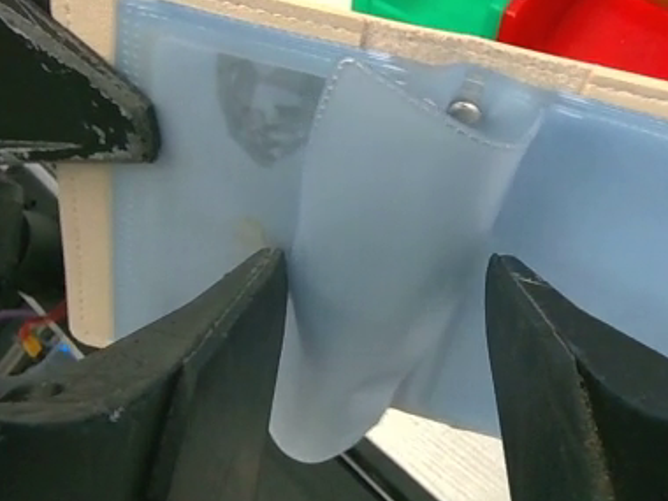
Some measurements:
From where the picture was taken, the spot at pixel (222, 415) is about 10.5 cm away.
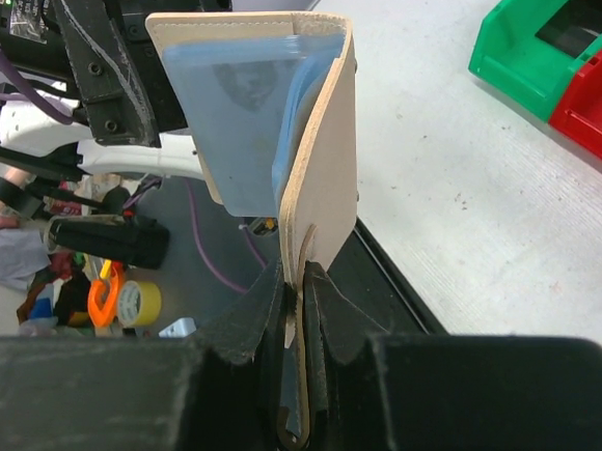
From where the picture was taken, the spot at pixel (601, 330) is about 40.7 cm away.
